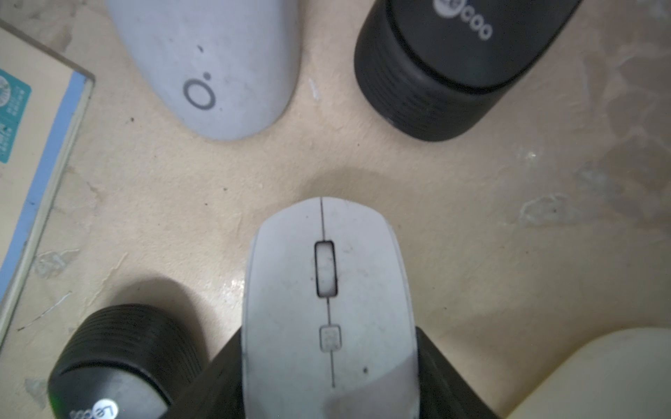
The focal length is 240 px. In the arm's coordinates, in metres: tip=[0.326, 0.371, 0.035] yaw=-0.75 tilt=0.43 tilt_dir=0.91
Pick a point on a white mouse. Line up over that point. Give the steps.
White mouse: at (360, 379)
Spot straight below the gripper: (333, 341)
Gap right in the image ≈ 0.009 m
Gap up in the image ≈ 0.005 m, ignoring height (the point only appears below the landing spot because of the viewpoint)
Image right, in the arm's axes = (cos(yaw), sin(yaw)) = (cos(-0.75), sin(-0.75)) = (0.732, -0.682)
Image up, in the arm's axes = (-sin(yaw), cos(yaw)) = (0.682, 0.732)
Move = gap right · image right + gap up · image up = 0.009 · (0.732, -0.682) + 0.005 · (0.682, 0.732) = (0.010, -0.002) m
New position = tip + move = (0.326, 0.371) + (0.010, -0.002) = (0.336, 0.369) m
Distance to move = √(0.010² + (-0.002)²) = 0.010 m
Lined up before the move (within 0.02 m)? 0.010 < 0.02, so yes
